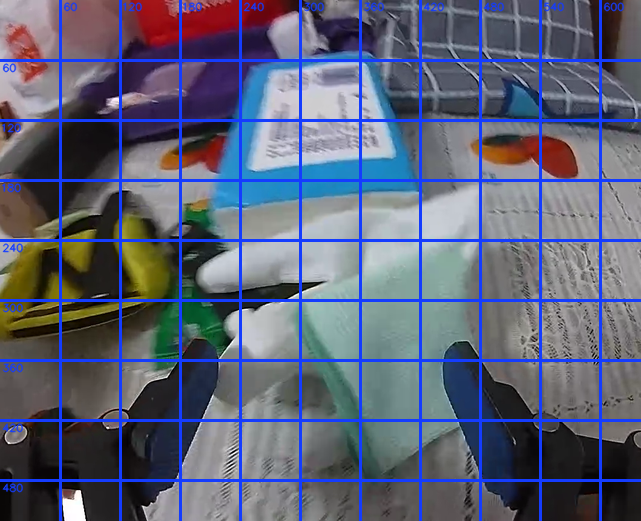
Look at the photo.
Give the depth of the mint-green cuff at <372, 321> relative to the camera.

about 118 millimeters

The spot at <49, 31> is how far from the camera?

about 341 millimeters

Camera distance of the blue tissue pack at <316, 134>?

about 170 millimeters

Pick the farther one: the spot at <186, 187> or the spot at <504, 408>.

the spot at <186, 187>

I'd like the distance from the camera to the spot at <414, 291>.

about 123 millimeters

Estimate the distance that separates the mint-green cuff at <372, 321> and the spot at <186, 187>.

about 196 millimeters

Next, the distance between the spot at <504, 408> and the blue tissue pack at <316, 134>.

about 141 millimeters

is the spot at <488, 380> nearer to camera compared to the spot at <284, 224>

yes

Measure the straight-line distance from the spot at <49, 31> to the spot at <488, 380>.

about 604 millimeters

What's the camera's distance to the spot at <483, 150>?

about 236 millimeters

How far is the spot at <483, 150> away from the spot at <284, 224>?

about 165 millimeters

